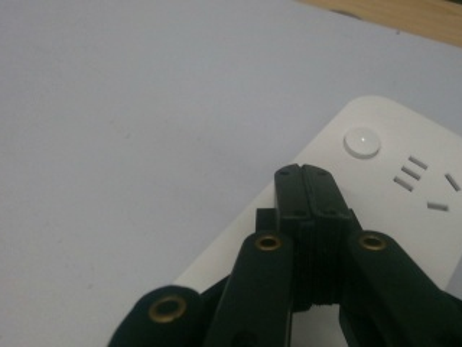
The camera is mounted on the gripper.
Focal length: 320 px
With the gripper at the image centre, which of its sides is more likely to bump the power strip, right or left?
1) left
2) right
2) right
If the power strip were pushed directly away from the centre of the photo, which way would it move in the image, left or right?
1) right
2) left
1) right
